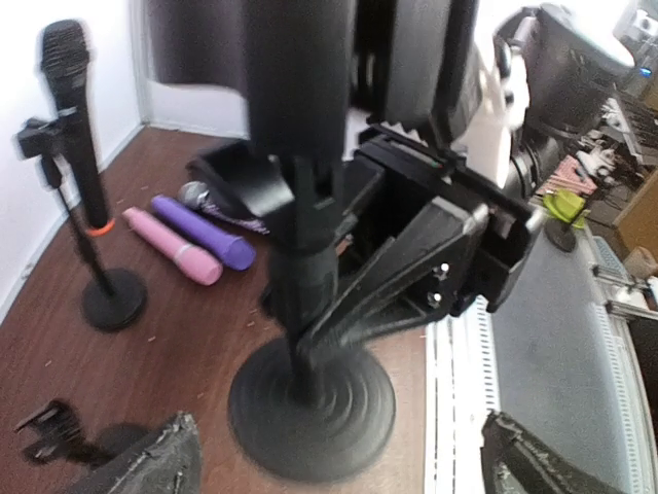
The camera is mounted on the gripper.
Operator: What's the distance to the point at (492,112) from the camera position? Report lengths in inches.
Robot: 4.3 inches.
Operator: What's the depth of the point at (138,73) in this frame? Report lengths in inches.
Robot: The point at (138,73) sits about 26.8 inches away.
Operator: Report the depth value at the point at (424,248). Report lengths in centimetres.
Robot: 12.6 centimetres from the camera.
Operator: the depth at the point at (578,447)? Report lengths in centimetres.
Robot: 44.5 centimetres, roughly.
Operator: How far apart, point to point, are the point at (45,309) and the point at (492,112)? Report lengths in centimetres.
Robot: Around 63.1 centimetres, point to point.
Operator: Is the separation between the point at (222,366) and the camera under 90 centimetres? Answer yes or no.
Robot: yes
